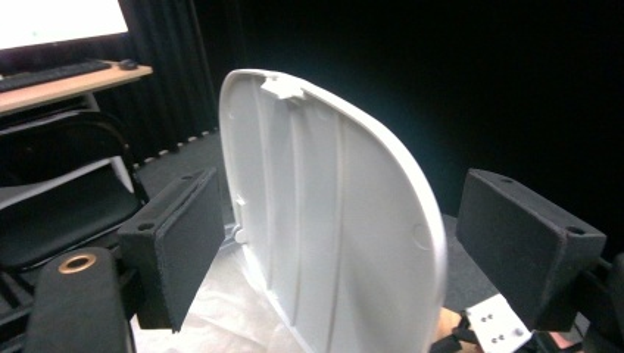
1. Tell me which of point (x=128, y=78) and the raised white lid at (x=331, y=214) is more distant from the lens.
Point (x=128, y=78).
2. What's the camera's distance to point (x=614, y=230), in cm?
81.0 cm.
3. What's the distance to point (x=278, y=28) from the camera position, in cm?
115.2 cm.
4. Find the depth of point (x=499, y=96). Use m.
0.843 m.
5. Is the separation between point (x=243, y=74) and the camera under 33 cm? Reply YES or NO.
YES.
